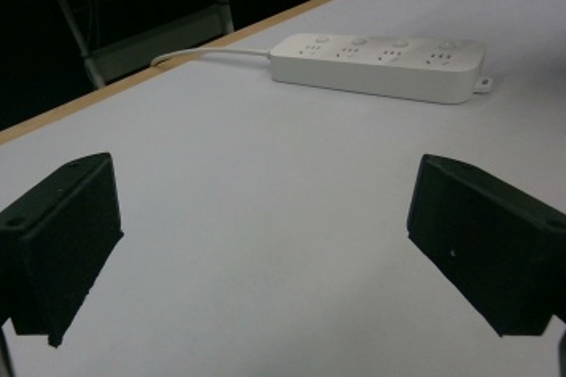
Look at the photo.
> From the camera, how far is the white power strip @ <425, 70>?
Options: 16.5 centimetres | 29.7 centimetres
29.7 centimetres
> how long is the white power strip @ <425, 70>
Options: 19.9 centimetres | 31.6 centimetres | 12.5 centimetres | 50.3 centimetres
19.9 centimetres
